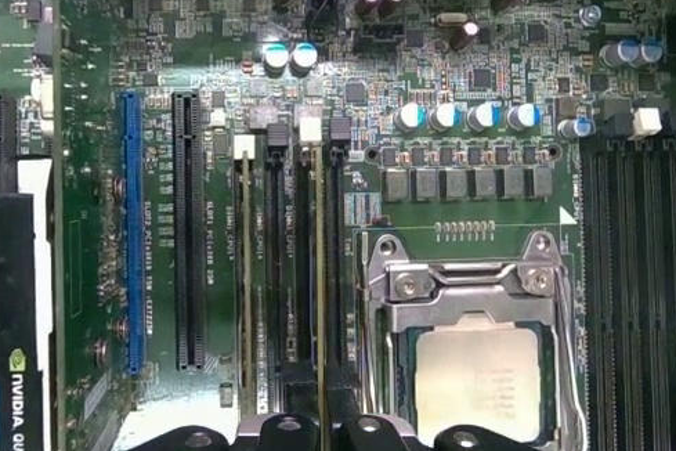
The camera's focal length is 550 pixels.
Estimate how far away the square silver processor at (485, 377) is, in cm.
19.1
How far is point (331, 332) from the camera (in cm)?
18.4
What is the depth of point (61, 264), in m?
0.114
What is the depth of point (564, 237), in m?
0.194
